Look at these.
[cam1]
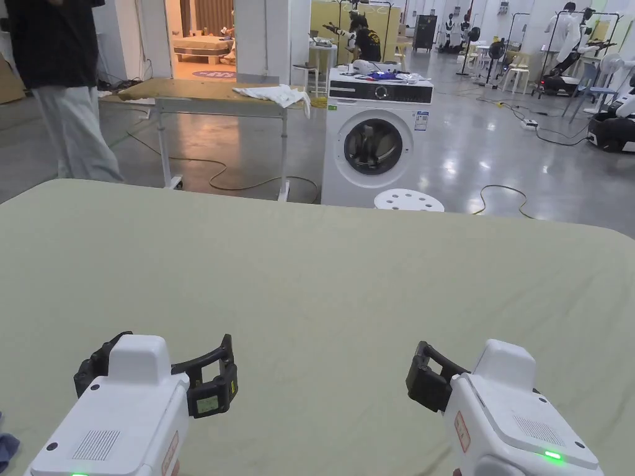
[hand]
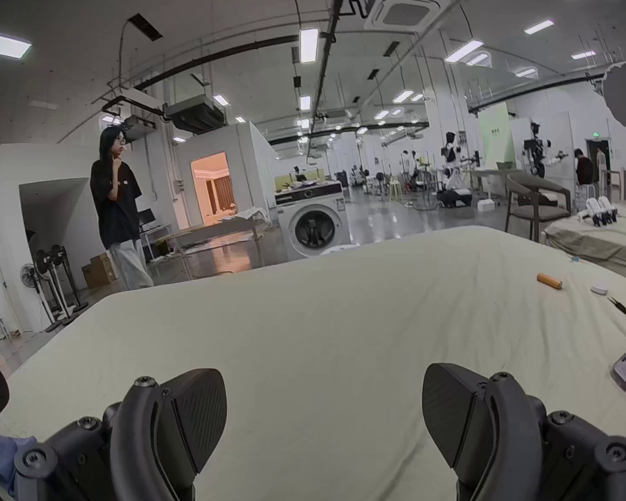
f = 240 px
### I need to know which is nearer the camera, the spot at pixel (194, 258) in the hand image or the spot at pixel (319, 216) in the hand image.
the spot at pixel (319, 216) in the hand image

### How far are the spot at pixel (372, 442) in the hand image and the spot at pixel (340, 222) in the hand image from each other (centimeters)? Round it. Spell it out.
one hundred ninety-seven centimetres

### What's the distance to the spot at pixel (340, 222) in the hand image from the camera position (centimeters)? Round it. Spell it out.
two hundred thirteen centimetres

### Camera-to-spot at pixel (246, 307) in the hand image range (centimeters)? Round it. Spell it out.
sixty-seven centimetres

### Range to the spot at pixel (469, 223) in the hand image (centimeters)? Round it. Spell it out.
three hundred eleven centimetres

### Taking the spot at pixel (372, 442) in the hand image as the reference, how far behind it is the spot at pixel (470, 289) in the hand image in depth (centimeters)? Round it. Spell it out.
twenty-seven centimetres

